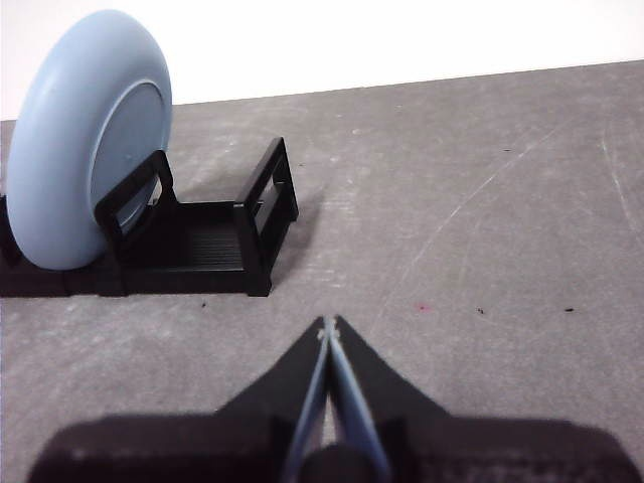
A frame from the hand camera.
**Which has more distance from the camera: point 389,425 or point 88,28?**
point 88,28

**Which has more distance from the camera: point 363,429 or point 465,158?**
point 465,158

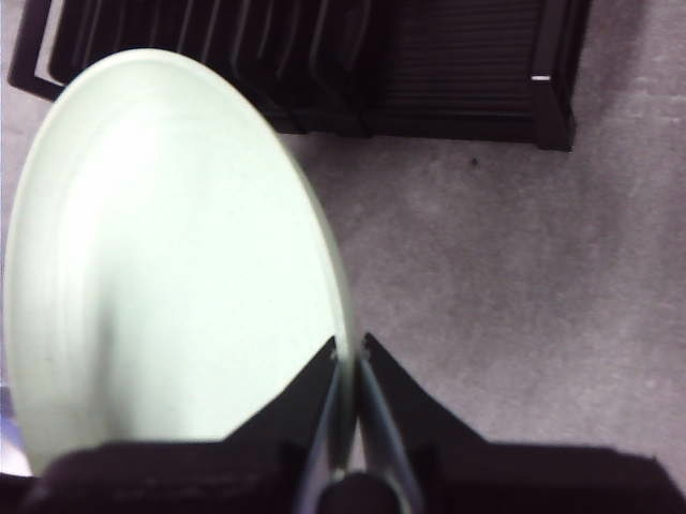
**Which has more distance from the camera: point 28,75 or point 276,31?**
point 28,75

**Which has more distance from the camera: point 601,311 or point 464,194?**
point 464,194

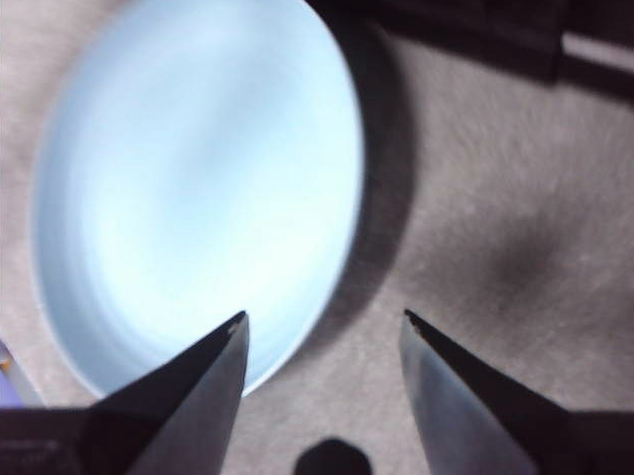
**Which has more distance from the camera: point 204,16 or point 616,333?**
point 204,16

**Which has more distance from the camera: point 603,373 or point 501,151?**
point 501,151

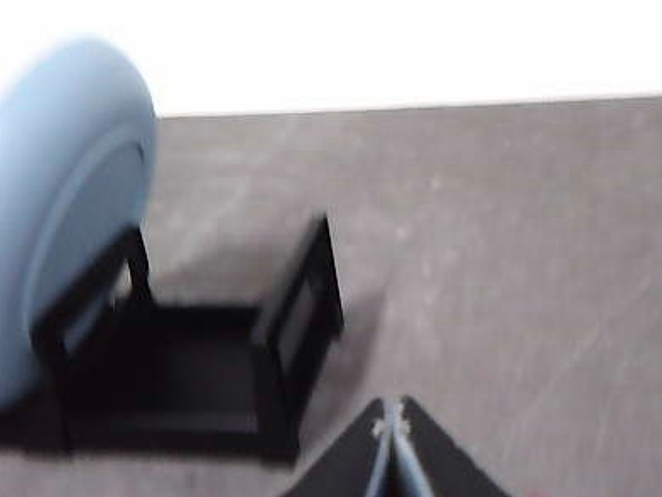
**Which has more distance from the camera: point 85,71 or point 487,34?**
point 487,34

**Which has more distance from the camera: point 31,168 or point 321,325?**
point 321,325

